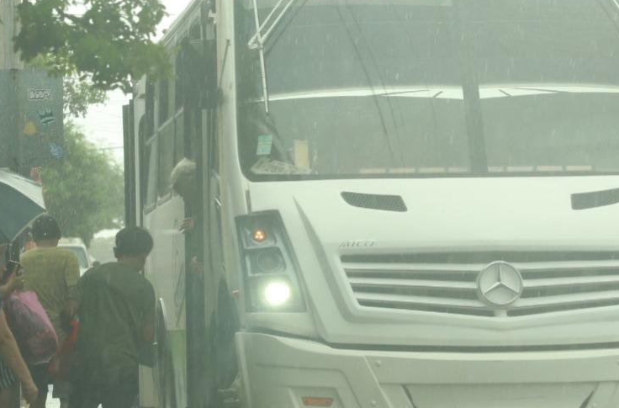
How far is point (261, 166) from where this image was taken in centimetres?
993

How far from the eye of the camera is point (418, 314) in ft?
31.0

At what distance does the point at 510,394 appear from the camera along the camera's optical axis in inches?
372

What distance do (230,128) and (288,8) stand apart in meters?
0.77

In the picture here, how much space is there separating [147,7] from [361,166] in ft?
5.49

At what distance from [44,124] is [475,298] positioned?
870cm

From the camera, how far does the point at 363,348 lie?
9.46 meters

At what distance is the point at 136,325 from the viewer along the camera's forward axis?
34.1ft

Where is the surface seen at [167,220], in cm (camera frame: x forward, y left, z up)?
(1332, 105, -12)

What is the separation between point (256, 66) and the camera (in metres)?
10.2

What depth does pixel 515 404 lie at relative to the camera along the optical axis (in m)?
9.46

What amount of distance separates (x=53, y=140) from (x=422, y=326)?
8677 mm

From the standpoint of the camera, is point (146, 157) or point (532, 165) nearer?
point (532, 165)

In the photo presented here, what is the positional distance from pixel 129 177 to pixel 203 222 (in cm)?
564

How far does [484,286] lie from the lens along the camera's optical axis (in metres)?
9.49

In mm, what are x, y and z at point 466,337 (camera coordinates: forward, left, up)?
(9446, -818, -698)

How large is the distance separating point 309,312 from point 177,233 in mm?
3251

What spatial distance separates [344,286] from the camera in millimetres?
9468

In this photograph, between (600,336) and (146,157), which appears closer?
(600,336)

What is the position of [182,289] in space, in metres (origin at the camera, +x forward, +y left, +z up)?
(12.43, 0.88, -0.59)
